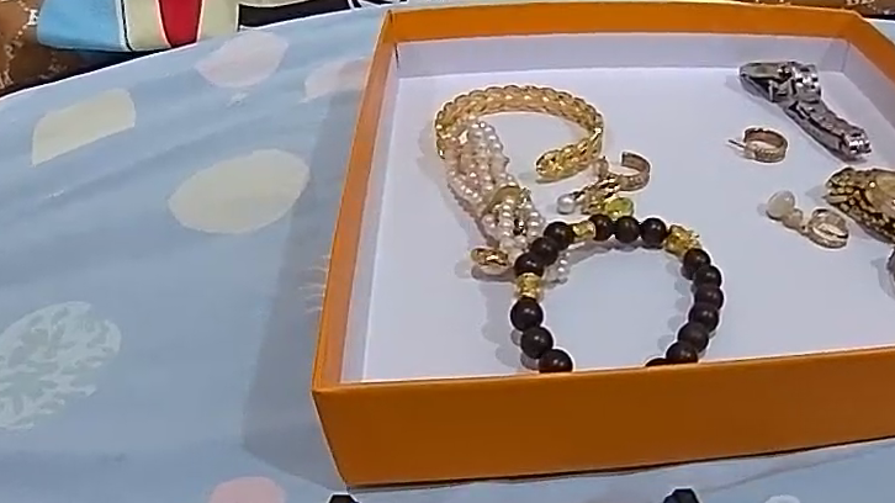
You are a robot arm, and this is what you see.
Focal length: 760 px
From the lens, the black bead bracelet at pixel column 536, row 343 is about 0.18 m away.
